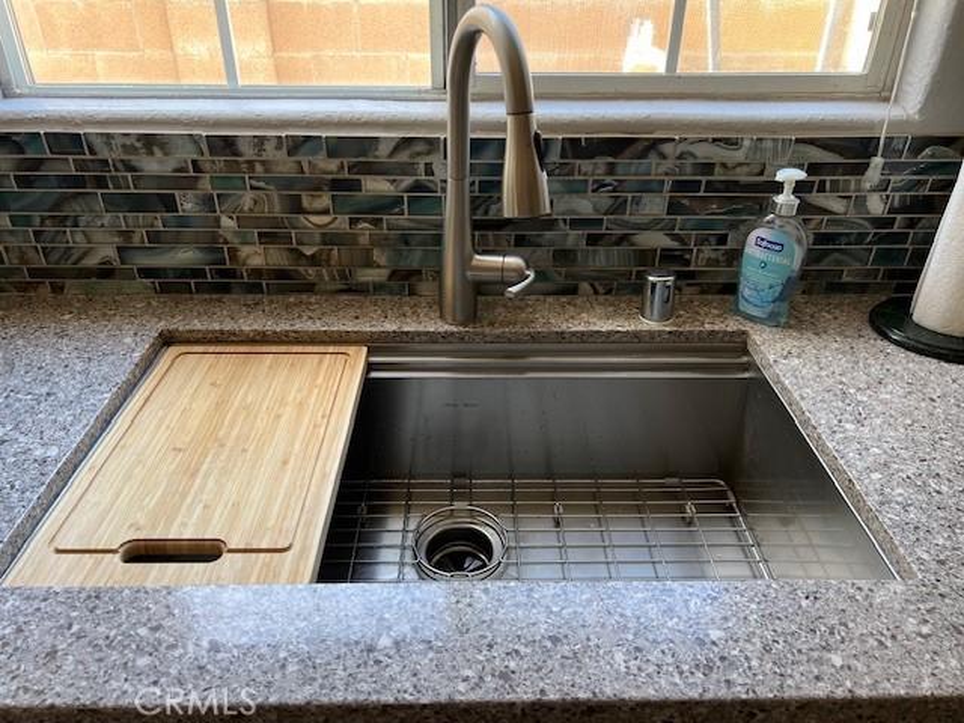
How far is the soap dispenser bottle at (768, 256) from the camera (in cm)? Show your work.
Endpoints: (797, 168), (754, 321)
Real size ≈ 22.6 cm
Size in the image = √((797 - 754)² + (321 - 168)²) = 159 px
Focal length ≈ 740 px
Depth = focal length × real size / size in the image = 740 × 22.6 / 159 = 105.2 cm
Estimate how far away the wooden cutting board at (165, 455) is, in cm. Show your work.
Endpoints: (4, 575), (317, 572)
Real size ≈ 34.4 cm
Size in the image = √((317 - 4)² + (575 - 572)²) = 313 px
Depth = focal length × real size / size in the image = 740 × 34.4 / 313 = 81.3 cm
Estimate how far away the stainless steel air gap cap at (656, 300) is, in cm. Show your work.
Endpoints: (661, 270), (657, 324)
Real size ≈ 8.0 cm
Size in the image = √((661 - 657)² + (324 - 270)²) = 54 px
Depth = focal length × real size / size in the image = 740 × 8.0 / 54 = 109.6 cm
